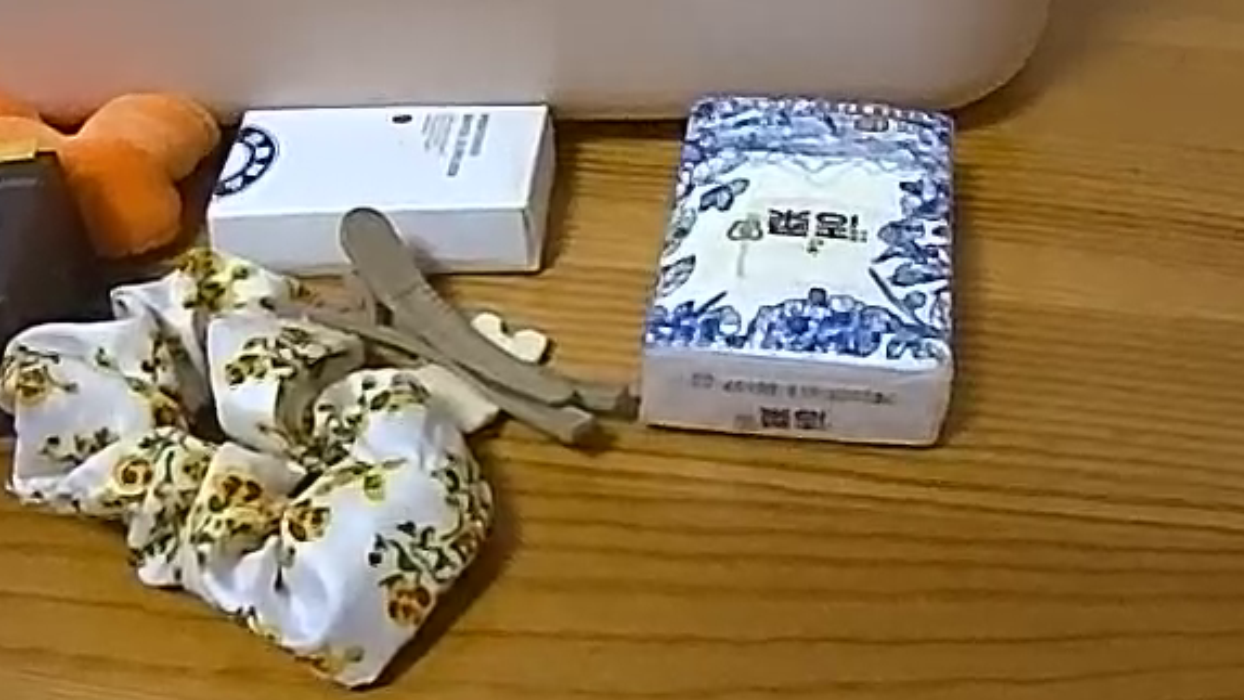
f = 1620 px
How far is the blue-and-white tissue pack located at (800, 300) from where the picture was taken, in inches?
9.5in
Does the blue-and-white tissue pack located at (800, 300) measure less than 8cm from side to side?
Yes
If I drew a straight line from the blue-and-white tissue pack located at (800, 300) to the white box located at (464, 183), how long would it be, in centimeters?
6.8cm
